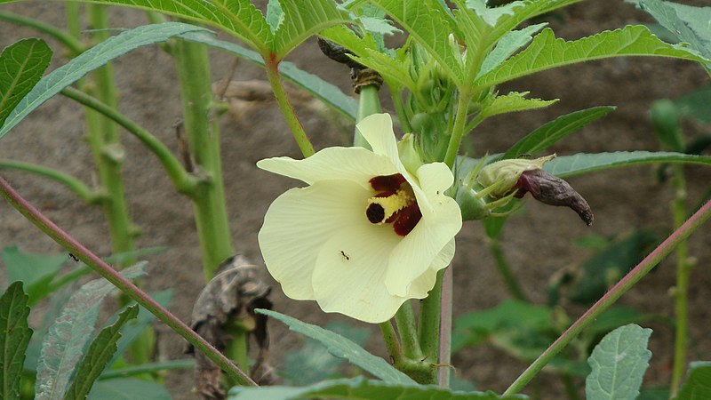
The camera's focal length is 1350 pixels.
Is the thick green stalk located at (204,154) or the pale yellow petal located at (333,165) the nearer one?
The pale yellow petal is nearer the lens.
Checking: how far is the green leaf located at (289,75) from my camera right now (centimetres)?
It's roughly 64.9 centimeters from the lens.
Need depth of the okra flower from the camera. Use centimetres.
The depth is 52.8 centimeters.
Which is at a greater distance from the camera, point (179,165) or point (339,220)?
That's point (179,165).
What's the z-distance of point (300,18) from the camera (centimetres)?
Around 50.0 centimeters.
